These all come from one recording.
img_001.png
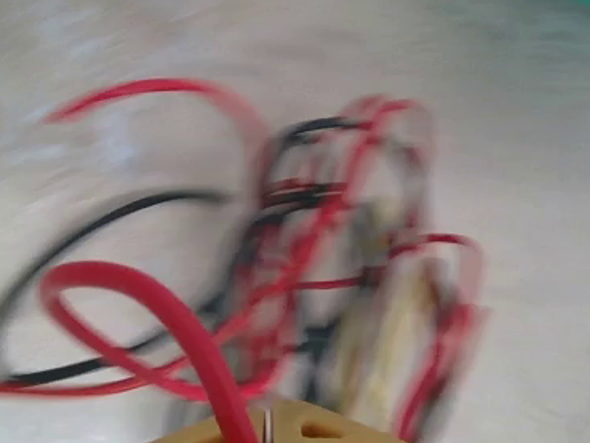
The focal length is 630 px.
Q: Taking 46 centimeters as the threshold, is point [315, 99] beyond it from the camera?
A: no
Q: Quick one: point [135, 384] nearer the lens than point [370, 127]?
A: yes
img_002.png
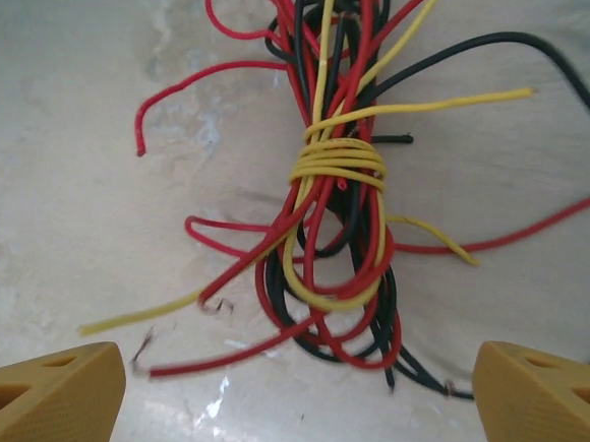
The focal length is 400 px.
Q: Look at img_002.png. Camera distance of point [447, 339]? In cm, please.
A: 16.6
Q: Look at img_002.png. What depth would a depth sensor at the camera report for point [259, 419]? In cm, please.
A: 17.9
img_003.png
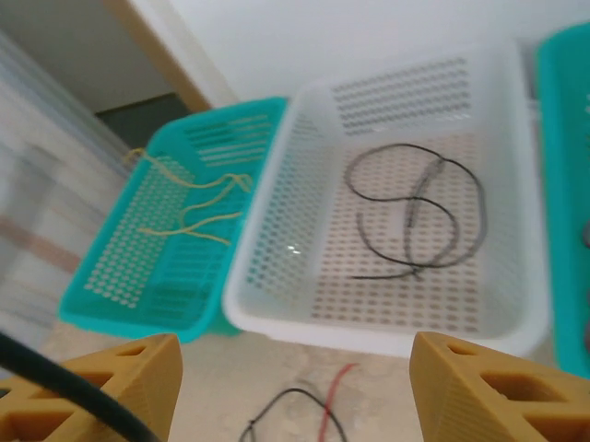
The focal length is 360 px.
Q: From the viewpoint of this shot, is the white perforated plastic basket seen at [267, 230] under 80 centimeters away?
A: yes
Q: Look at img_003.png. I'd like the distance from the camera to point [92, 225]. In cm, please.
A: 76.2
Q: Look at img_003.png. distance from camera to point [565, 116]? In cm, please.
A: 37.3
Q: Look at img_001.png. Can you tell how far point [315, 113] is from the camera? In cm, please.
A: 24.5
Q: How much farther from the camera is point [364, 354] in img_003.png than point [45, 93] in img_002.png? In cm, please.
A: 13.7
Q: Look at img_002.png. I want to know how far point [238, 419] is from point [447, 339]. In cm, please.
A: 9.9
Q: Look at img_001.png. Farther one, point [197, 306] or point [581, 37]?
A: point [581, 37]
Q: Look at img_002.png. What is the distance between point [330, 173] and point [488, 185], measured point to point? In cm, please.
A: 7.8
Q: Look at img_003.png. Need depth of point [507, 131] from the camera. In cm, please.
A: 33.8
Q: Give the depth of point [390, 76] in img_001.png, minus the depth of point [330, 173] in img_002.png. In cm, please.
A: 13.3
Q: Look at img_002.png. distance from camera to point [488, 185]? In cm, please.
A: 17.0
